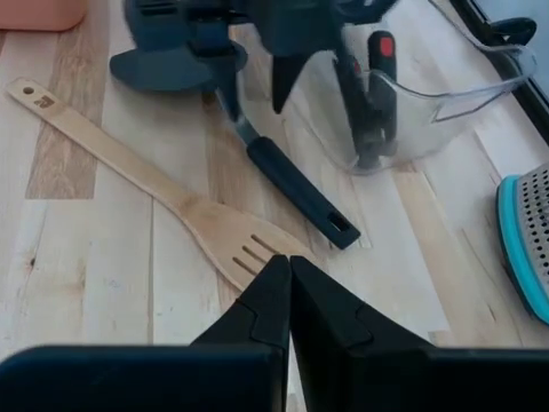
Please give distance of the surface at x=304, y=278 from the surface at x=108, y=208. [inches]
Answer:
About 8.9 in apart.
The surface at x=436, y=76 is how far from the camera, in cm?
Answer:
It's about 47.3 cm away.
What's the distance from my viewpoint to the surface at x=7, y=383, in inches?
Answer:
Maybe 1.3 in.
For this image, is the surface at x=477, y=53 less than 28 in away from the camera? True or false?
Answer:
True.
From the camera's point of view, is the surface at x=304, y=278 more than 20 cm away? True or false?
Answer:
False.
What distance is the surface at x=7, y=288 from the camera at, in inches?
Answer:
About 8.8 in.
